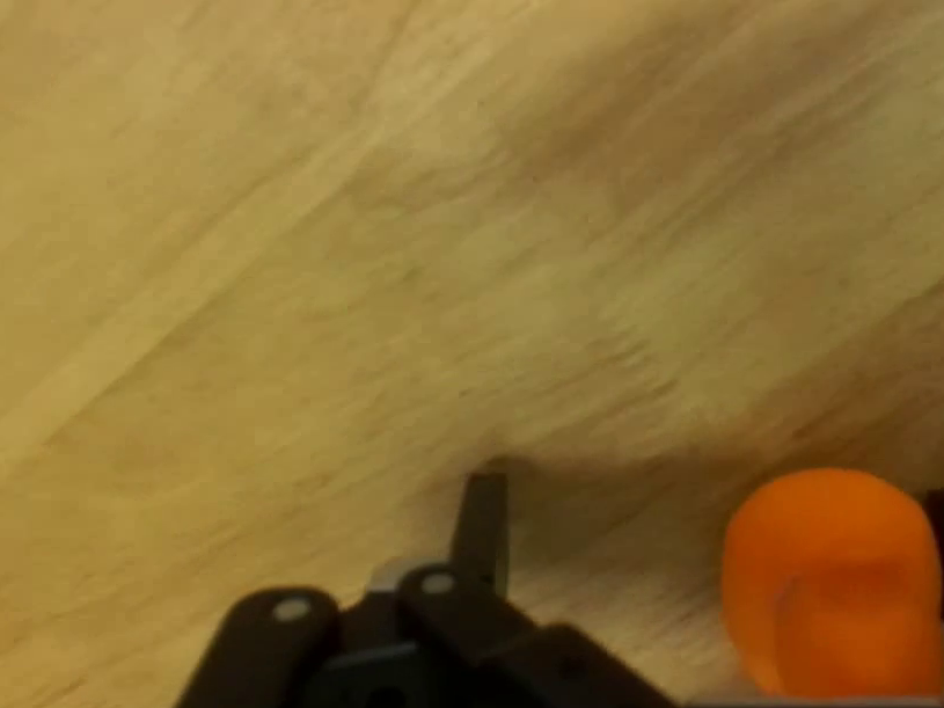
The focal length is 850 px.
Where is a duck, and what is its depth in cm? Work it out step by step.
Position in the image: (828, 568)
Endpoints: (721, 585), (941, 580)
Apparent size = √((941 - 721)² + (585 - 580)²) = 220 px
True size ≈ 3.6 cm
Distance = focal length × true size / apparent size = 850 × 3.6 / 220 = 13.9 cm
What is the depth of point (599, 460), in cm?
16.3
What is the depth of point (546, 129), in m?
0.148
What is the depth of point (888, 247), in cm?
14.4
